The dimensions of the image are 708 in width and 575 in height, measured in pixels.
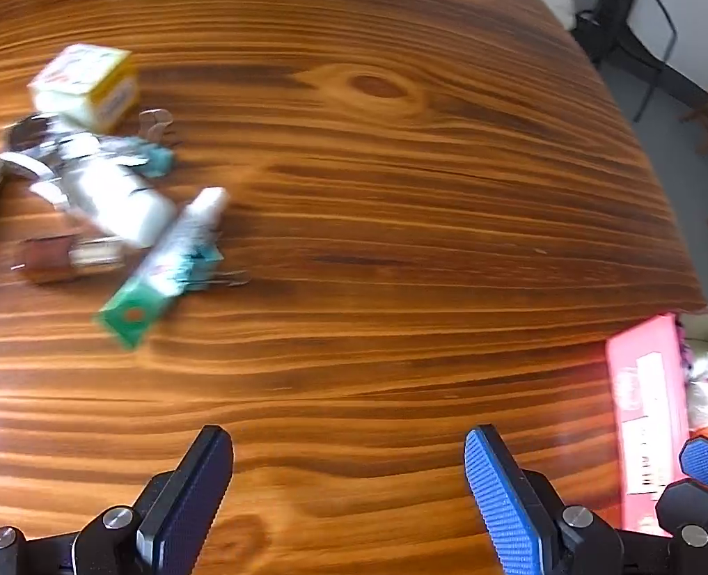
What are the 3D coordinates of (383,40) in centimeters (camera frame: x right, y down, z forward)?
(2.7, -21.6, 32.7)

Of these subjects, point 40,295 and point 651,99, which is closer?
point 40,295

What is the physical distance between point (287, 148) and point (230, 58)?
9.9 centimetres

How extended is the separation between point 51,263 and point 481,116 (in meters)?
0.316

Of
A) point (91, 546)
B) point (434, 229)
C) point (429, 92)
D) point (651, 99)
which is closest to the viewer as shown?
point (91, 546)

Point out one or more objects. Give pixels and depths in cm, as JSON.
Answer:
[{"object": "white bottle", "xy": [118, 199], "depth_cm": 18.2}, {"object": "wooden table", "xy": [411, 193], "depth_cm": 26.2}]

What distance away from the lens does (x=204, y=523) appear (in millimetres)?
85

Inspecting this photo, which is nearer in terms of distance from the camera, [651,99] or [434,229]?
[434,229]

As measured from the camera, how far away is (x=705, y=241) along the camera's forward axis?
1.555m

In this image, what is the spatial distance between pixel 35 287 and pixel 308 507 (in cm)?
17.7

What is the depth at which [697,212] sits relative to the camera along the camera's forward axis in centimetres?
163.5

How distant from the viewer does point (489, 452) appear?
0.097m

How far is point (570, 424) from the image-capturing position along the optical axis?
0.229 m

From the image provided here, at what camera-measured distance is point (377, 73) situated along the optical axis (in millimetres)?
304

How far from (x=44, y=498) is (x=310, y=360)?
5.90 inches

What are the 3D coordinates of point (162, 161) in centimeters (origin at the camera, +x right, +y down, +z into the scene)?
(-10.6, -7.2, 21.5)

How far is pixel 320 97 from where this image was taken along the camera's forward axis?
27.6cm

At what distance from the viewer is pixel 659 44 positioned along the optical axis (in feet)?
5.526
